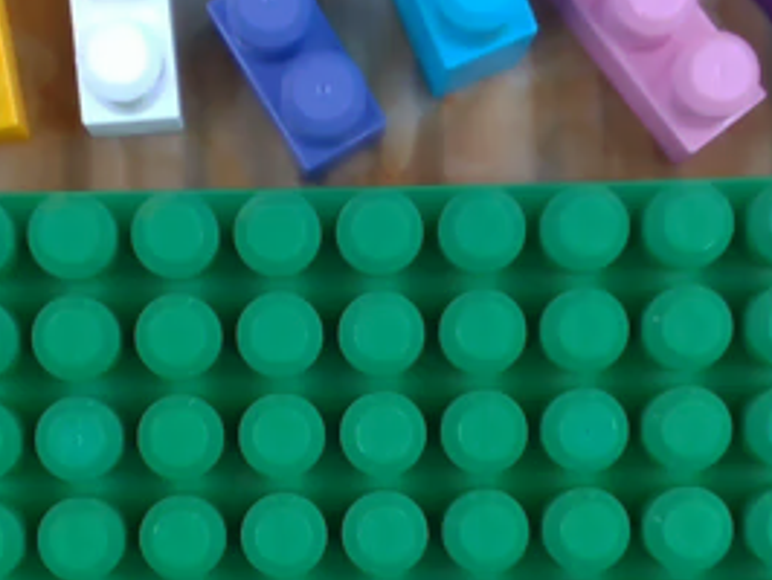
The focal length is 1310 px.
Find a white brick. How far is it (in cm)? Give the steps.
Location: (120, 10)
Edge pixels: (74, 24), (170, 14)
Size in the image = √((170 − 74)² + (24 − 14)²) = 97 px
Actual size ≈ 3.0 cm
Depth = focal length × actual size / size in the image = 1310 × 3.0 / 97 = 40.5 cm
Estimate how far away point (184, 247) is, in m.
0.404
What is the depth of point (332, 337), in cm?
41.7
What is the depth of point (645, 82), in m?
0.422
